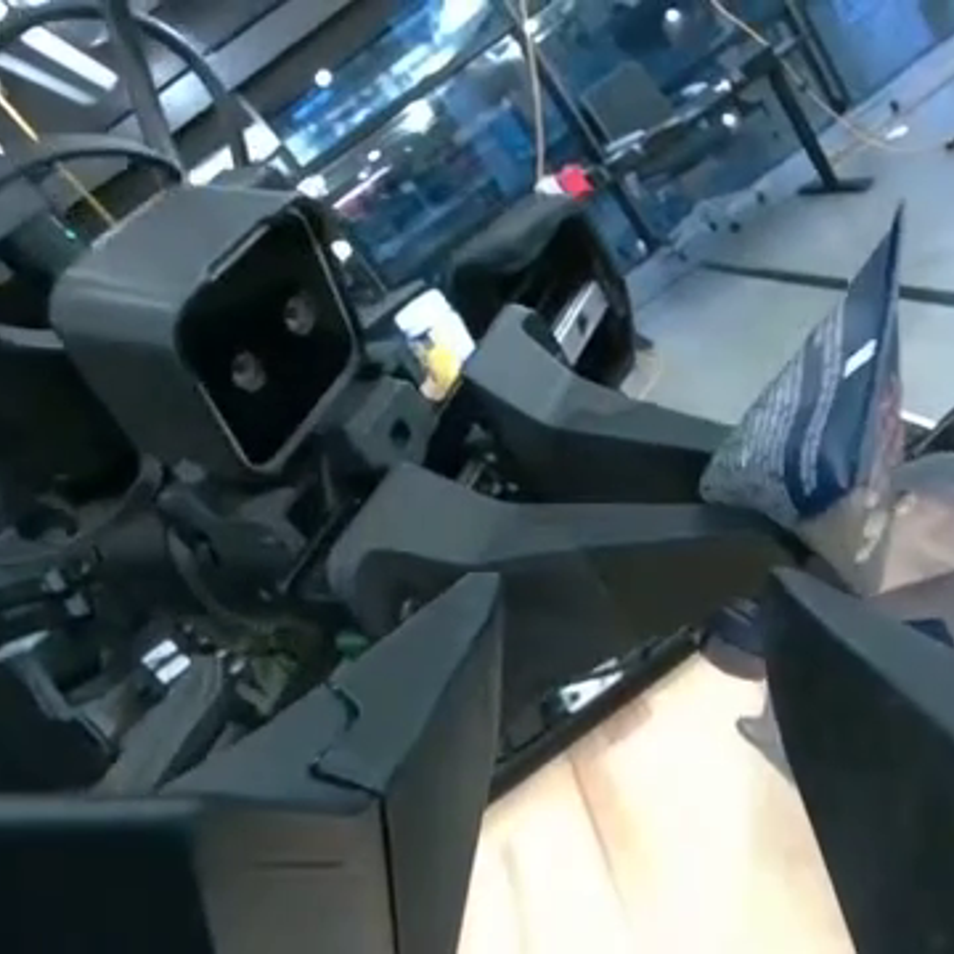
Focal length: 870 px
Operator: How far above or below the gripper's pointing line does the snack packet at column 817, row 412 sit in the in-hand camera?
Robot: up by 0.019 m
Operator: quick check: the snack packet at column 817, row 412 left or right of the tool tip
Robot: right
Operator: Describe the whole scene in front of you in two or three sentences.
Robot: The tilted view shows dark grey and black robot parts, including a boxy housing with two round features inside it, filling much of the left and centre. A dark blue pouch with pale printing is on the right, near a pale, wood-like surface that shows between two dark jaws in the foreground. Behind them are a grey floor, a dark table leg and large glass panes with bright reflections.
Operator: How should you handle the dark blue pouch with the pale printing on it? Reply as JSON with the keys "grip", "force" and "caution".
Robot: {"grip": "pinch the pouch between both jaws, across its flat faces", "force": "light, just enough to stop it slipping", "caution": "it looks flexible, so avoid crushing or tearing it and watch for the dark robot parts close beside it"}
